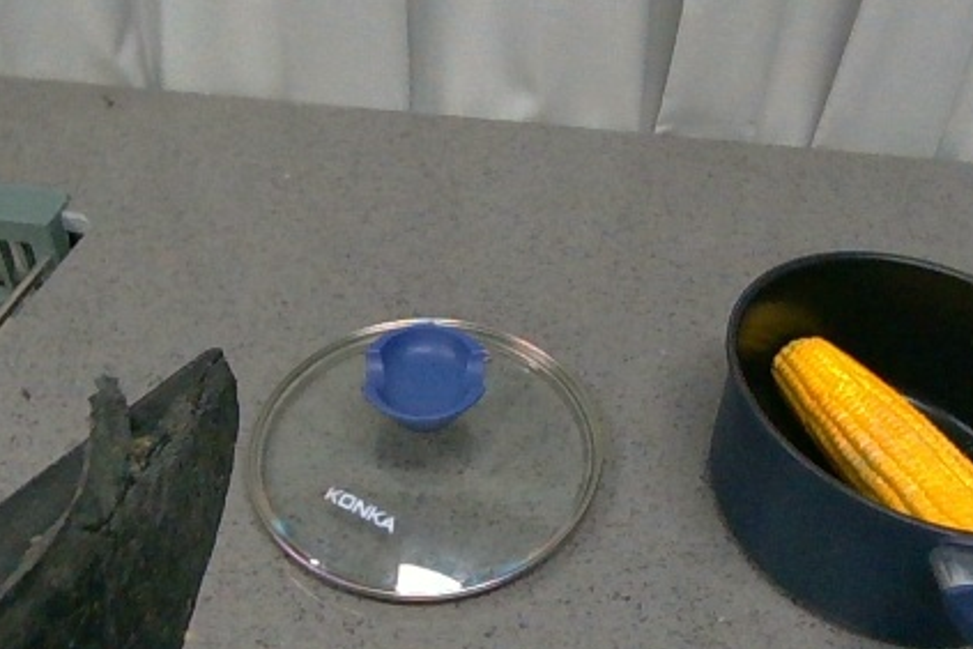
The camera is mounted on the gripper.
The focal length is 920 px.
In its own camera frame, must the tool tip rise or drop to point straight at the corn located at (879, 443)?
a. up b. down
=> b
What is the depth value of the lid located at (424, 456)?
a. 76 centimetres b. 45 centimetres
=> b
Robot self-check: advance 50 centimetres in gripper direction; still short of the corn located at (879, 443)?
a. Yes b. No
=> b
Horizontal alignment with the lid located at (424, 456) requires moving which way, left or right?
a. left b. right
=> a
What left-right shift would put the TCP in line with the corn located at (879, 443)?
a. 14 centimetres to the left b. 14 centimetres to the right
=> b
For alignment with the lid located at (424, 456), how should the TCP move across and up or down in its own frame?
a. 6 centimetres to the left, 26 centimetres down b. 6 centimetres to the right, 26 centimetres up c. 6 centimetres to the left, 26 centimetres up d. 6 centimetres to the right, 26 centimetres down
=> a
